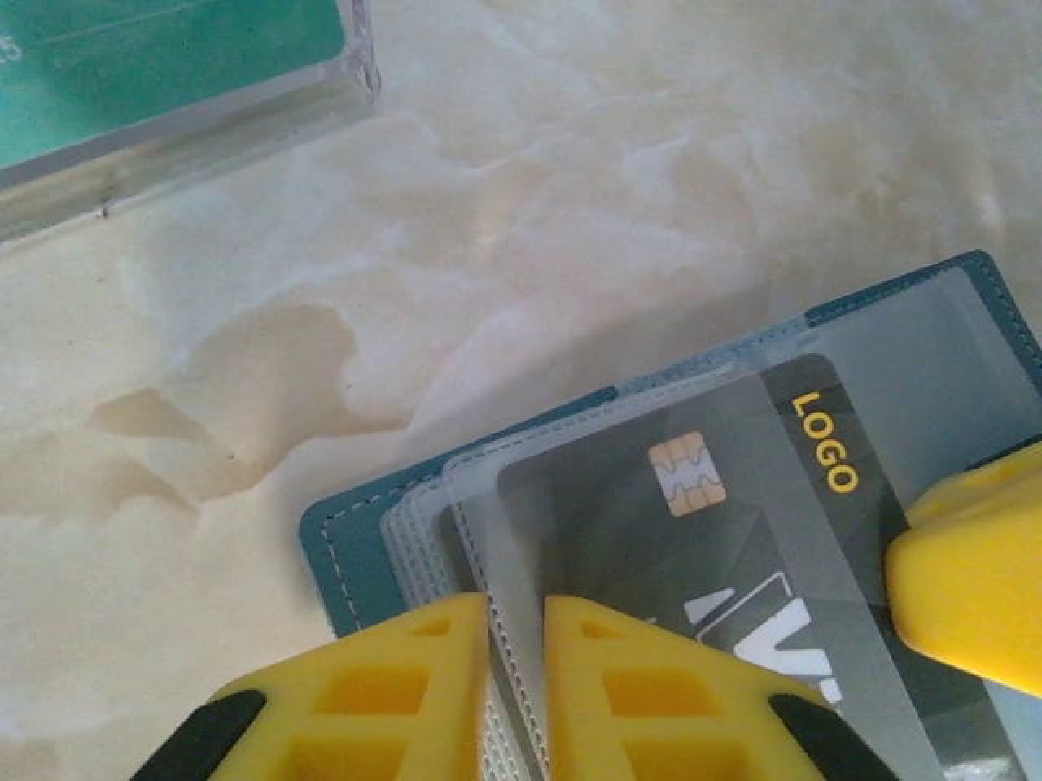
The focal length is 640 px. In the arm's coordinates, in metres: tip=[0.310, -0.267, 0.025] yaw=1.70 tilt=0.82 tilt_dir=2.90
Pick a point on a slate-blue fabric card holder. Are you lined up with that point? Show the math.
Slate-blue fabric card holder: at (350, 545)
Where the gripper would land, going straight down: (512, 628)
Offset right in the image ≈ -0.024 m
Offset up in the image ≈ 0.012 m
Image right, in the arm's axes = (cos(yaw), sin(yaw)) = (cos(1.70), sin(1.70)) = (-0.129, 0.992)
Image up, in the arm's axes = (-sin(yaw), cos(yaw)) = (-0.992, -0.129)
Move = offset right × image right + offset up × image up = -0.024 × (-0.129, 0.992) + 0.012 × (-0.992, -0.129) = (-0.009, -0.025) m
New position = tip + move = (0.310, -0.267) + (-0.009, -0.025) = (0.301, -0.292) m
Length of the move = √((-0.009)² + (-0.025)²) = 0.027 m
Lined up (within 0.02 m)? 0.027 ≥ 0.02, so no
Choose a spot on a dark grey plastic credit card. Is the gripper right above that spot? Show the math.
Dark grey plastic credit card: at (733, 488)
Where the gripper would land, going straight down: (512, 628)
Offset right in the image ≈ 0.041 m
Offset up in the image ≈ 0.024 m
Image right, in the arm's axes = (cos(yaw), sin(yaw)) = (cos(1.70), sin(1.70)) = (-0.129, 0.992)
Image up, in the arm's axes = (-sin(yaw), cos(yaw)) = (-0.992, -0.129)
Move = offset right × image right + offset up × image up = 0.041 × (-0.129, 0.992) + 0.024 × (-0.992, -0.129) = (-0.029, 0.038) m
New position = tip + move = (0.310, -0.267) + (-0.029, 0.038) = (0.281, -0.229) m
Length of the move = √((-0.029)² + 0.038²) = 0.048 m
Lined up (within 0.02 m)? 0.048 ≥ 0.02, so no
